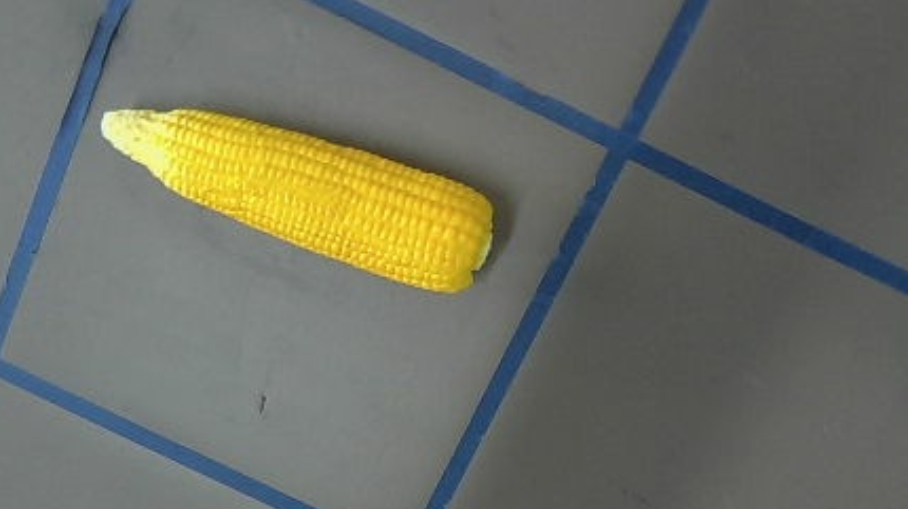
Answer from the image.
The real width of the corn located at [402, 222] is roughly 4 cm.
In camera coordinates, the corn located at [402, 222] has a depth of 42 cm.
